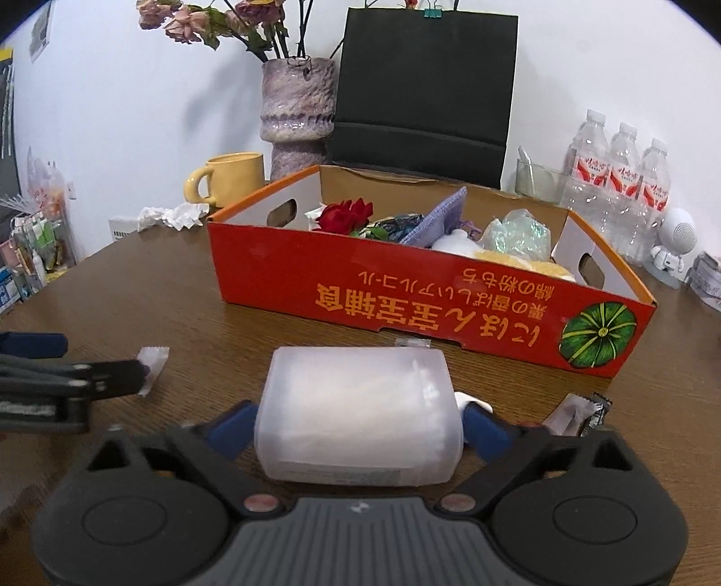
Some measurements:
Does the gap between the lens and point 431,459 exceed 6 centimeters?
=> yes
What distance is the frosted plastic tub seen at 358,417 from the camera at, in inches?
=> 5.1
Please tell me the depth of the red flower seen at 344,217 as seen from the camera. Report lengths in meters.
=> 0.252
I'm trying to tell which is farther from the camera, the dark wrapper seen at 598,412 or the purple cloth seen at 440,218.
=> purple cloth
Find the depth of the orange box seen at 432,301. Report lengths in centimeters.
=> 20.7
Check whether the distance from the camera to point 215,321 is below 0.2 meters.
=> no
